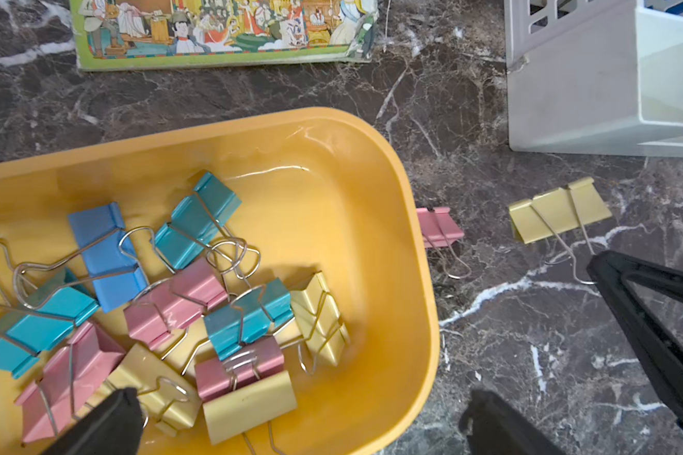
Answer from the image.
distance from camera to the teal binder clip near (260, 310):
20.5 centimeters
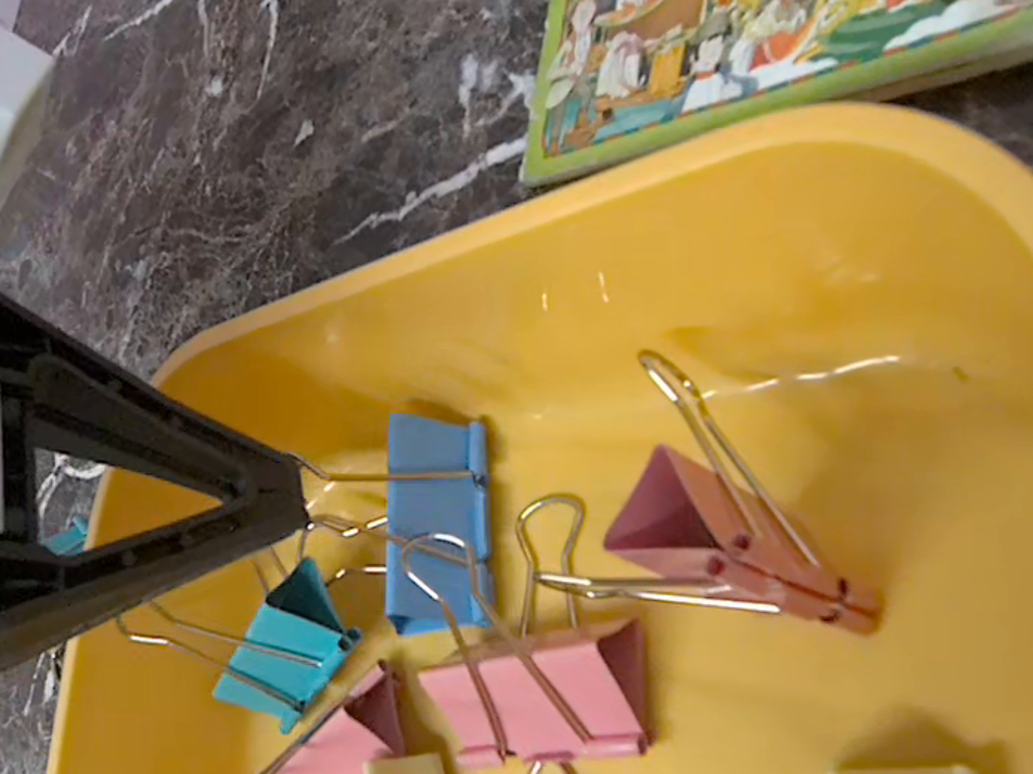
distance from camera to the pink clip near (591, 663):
21.1 centimeters
